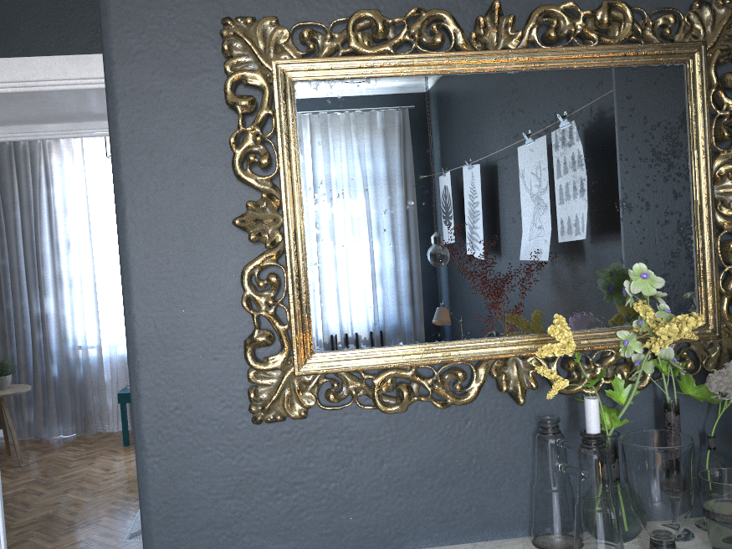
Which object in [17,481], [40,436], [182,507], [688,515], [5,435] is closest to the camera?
[688,515]

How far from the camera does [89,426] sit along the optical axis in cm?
690

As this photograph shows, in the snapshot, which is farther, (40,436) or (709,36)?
(40,436)

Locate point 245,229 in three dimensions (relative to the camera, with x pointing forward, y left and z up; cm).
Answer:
(138, 23, 8)

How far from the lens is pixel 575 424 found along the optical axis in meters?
1.52

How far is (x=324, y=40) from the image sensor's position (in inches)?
55.5

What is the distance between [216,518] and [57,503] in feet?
13.4

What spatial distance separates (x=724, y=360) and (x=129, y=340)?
46.9 inches

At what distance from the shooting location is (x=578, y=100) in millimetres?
1478

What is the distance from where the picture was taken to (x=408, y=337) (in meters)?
1.45

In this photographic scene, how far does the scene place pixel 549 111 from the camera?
147 cm

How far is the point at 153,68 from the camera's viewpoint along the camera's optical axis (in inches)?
54.9

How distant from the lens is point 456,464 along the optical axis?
1.49 m

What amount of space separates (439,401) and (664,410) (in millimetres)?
440

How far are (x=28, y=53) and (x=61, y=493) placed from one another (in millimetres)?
3691

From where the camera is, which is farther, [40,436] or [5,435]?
[40,436]

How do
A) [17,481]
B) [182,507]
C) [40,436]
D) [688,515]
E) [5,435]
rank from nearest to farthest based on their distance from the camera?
[688,515] < [182,507] < [17,481] < [5,435] < [40,436]

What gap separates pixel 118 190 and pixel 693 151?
1134 millimetres

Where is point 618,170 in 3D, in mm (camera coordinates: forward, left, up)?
(1493, -505, 208)

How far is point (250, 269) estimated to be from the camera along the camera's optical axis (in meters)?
1.39

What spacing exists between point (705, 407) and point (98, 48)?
211 cm

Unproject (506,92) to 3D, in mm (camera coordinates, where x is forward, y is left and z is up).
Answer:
(1459, -275, 356)

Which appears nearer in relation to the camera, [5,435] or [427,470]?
[427,470]
